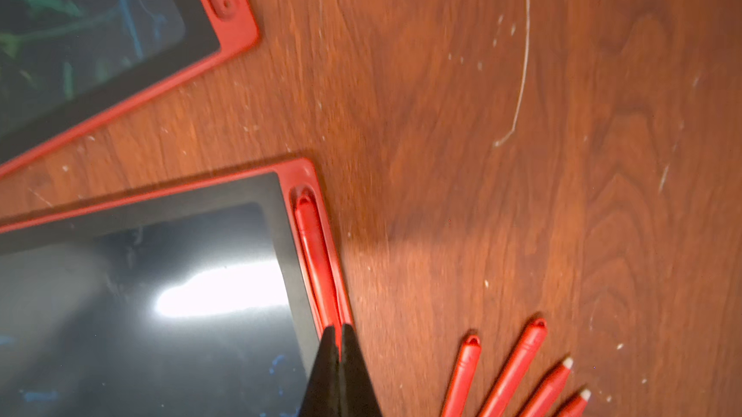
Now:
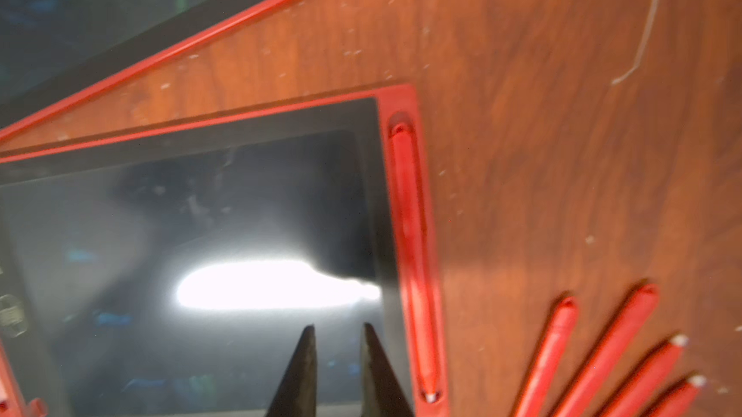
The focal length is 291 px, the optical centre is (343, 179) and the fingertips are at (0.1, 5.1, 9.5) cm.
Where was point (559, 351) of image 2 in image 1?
[467, 383]
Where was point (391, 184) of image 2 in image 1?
[300, 251]
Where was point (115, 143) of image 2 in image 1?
[18, 228]
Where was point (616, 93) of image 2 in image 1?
[498, 154]
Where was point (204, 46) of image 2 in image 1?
[100, 129]
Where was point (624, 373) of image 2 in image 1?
[526, 394]
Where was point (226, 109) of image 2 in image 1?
[132, 188]
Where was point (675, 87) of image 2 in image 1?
[548, 146]
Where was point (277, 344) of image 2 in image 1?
[208, 401]
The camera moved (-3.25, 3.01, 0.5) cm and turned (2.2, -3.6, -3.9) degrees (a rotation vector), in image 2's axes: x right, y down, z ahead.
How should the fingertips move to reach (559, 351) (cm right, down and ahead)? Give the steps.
Same point in image 1: (467, 383)
Lens distortion: small
Corrected for the turn = (467, 383) rotated by (-2.2, 3.6, 3.9) degrees = (478, 416)
Disparity in x = 478 - 559 = -81 px
Pixels from centre = 478 - 343 = 135 px
Depth = (focal length * move right - pixels from centre * move ahead) / disparity = (291 * (-3.25) - 135 * 0.5) / (-81) = (-945.75 - 67.5) / (-81) = -1013.25 / (-81) = 12.5 cm
Right of the camera: about 9.3 cm
Down from the camera: about 6.9 cm
From the fingertips = (right, down, depth) - fingertips = (9.3, 6.9, 12.5) - (0.1, 5.1, 9.5) = (9.2, 1.8, 3.0) cm
Between the fingers? no
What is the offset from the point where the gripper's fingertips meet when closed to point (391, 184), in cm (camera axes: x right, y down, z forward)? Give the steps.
Same point in image 1: (300, 251)
Lens distortion: small
Corrected for the turn = (300, 251) rotated by (-2.2, 3.6, 3.9) degrees = (313, 260)
Disparity in x = 313 - 391 = -78 px
Pixels from centre = 313 - 343 = -30 px
Depth = (focal length * move right - pixels from centre * move ahead) / disparity = (291 * (-3.25) - (-30) * 0.5) / (-78) = (-945.75 - (-15)) / (-78) = -930.75 / (-78) = 11.9 cm
Right of the camera = (x - centre x) * depth / focal length = (391 - 343) * 11.9 / 291 = 2.0 cm
Down from the camera = (y - centre y) * depth / focal length = (184 - 179) * 11.9 / 291 = 0.2 cm
From the fingertips = (right, down, depth) - fingertips = (2.0, 0.2, 11.9) - (0.1, 5.1, 9.5) = (1.9, -4.9, 2.4) cm
Between the fingers? no
